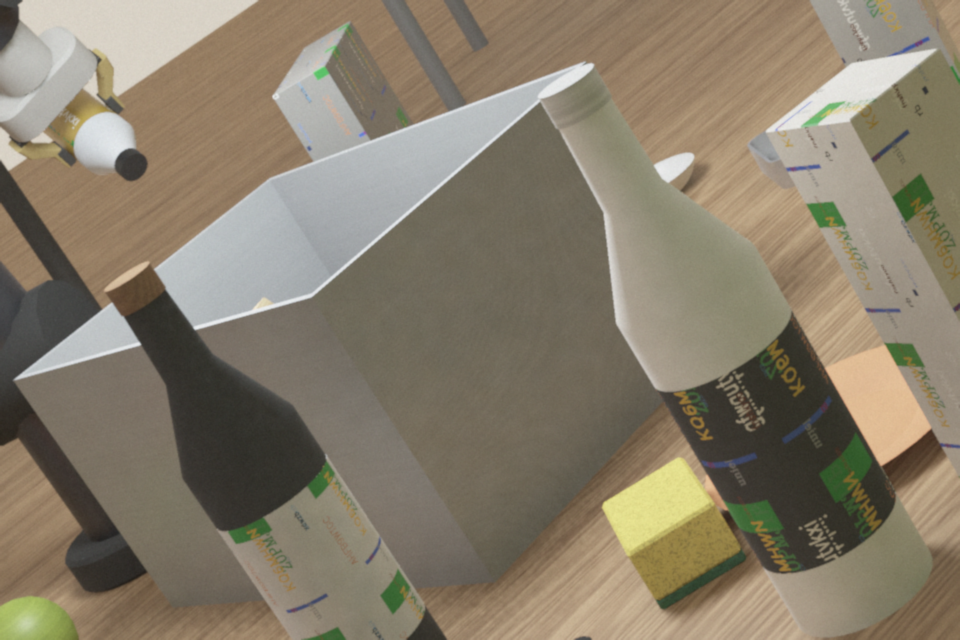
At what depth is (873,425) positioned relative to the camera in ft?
3.830

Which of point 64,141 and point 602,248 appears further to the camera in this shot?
point 64,141

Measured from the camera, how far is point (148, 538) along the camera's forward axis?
1.541 meters

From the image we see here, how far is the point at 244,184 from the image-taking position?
3.272 meters

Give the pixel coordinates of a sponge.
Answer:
[673,533]

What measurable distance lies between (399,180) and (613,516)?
1.659 ft

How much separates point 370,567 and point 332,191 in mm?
554

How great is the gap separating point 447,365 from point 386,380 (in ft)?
0.164

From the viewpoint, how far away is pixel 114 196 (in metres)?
4.058

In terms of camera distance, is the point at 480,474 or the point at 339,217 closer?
the point at 480,474

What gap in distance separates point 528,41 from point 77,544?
4.711 ft

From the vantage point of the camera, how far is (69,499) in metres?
1.717

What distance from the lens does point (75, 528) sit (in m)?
1.956

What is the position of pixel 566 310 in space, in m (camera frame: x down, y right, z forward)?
(-0.006, 0.058, 1.352)

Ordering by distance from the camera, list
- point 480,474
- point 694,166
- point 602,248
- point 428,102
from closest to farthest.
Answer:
point 480,474 < point 602,248 < point 694,166 < point 428,102

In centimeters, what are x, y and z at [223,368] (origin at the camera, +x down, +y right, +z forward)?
(2.7, -14.5, 114.2)

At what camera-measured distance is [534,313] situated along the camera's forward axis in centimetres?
133.4

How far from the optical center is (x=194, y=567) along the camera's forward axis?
152.2 cm
